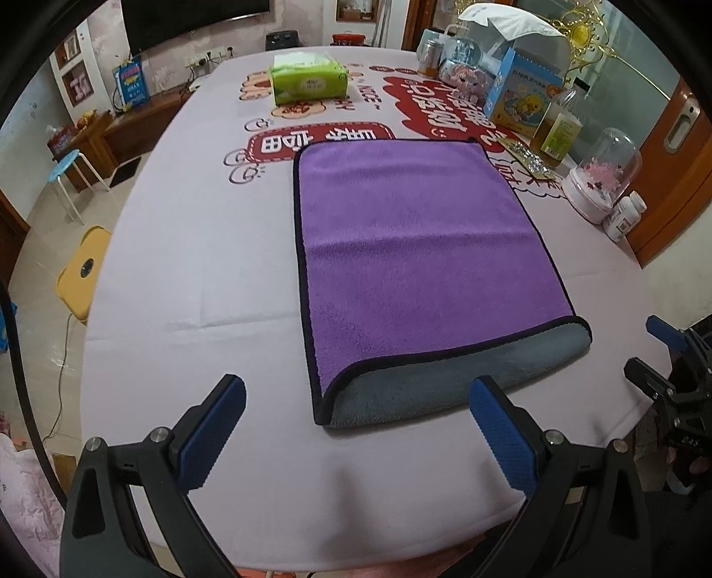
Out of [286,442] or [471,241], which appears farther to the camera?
[471,241]

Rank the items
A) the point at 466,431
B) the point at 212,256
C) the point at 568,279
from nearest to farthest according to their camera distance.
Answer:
the point at 466,431
the point at 212,256
the point at 568,279

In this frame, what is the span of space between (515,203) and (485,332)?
0.676ft

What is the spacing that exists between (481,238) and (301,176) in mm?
218

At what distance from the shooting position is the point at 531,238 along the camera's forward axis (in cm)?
28.5

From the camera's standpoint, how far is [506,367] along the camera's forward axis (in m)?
0.206

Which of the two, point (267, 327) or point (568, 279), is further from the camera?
point (568, 279)

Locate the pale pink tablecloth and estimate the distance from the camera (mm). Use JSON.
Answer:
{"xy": [192, 276], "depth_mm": 235}

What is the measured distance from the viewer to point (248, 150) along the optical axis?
12.64 inches

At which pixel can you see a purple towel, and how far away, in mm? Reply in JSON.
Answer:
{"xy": [414, 249], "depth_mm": 258}

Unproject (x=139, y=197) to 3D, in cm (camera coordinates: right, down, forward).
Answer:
(-30.9, -15.0, 28.1)

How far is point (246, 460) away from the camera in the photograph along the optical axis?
174mm

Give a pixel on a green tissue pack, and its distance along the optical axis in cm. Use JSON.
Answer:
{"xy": [309, 80], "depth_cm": 35.5}

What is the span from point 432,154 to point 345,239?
203mm

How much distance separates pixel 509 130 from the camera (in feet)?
1.402

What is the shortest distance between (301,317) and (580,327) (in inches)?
11.53

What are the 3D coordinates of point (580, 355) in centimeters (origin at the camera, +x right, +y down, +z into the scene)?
(25.7, 6.2, 22.8)

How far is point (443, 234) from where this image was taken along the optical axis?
27.0 cm

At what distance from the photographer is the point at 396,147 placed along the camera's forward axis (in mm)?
332

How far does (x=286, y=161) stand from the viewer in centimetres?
31.2
